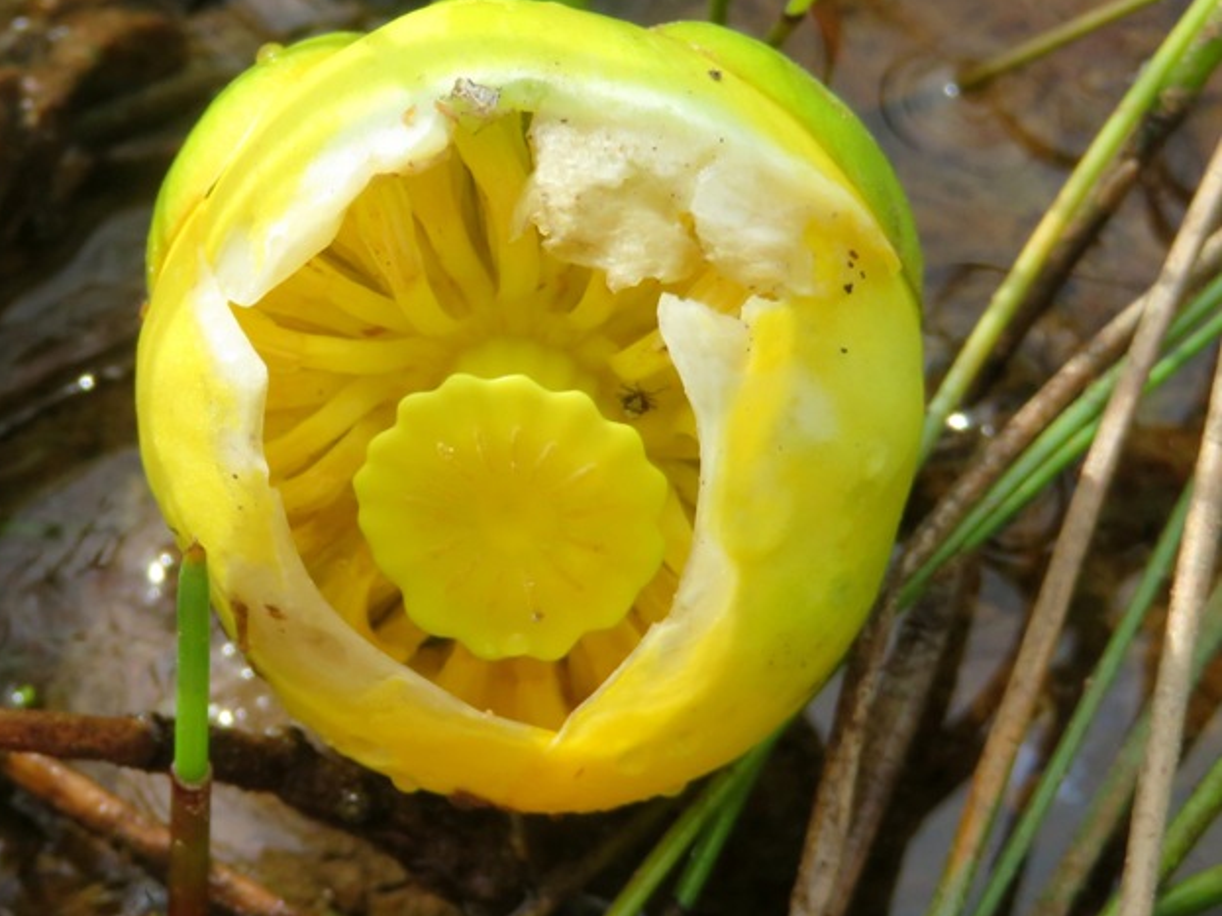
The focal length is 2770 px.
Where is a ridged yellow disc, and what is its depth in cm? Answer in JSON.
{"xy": [512, 514], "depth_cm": 12.7}
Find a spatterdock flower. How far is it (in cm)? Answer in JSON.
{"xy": [534, 391], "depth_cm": 12.4}
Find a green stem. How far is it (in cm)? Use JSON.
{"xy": [1073, 734], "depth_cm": 13.2}
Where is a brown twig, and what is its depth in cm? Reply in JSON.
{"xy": [844, 824], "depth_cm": 12.9}
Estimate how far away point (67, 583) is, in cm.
14.7
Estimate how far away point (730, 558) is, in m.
0.12
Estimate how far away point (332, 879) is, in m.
0.14
